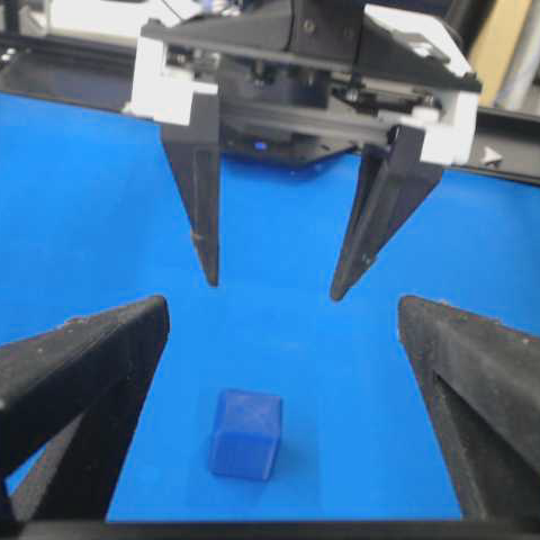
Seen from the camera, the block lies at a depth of 0.428 m.
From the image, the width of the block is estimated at 0.039 m.
